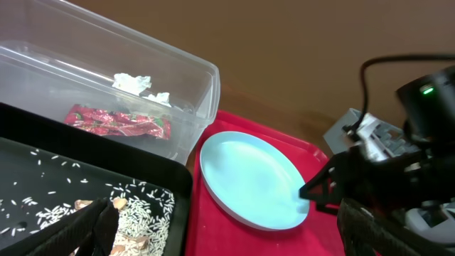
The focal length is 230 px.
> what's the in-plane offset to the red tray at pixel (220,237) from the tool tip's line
Left: 0.8 centimetres, down: 16.0 centimetres.
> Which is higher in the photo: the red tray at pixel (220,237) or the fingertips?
The fingertips.
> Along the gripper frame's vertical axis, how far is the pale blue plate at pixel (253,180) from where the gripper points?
Down: 16.3 centimetres.
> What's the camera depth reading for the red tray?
About 26.8 centimetres.
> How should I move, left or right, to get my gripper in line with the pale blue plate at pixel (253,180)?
Right.
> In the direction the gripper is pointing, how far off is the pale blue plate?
About 22.3 centimetres.
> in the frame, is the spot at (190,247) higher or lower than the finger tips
Lower.
